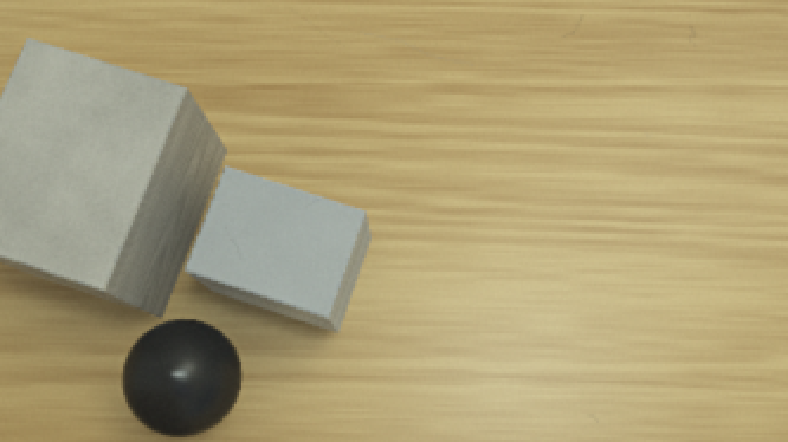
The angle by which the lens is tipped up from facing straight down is 13 deg.
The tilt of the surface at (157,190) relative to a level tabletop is 89 deg.
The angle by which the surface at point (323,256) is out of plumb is 90 deg.
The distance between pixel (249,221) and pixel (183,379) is 5 cm.
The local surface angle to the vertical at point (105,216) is 90 deg.
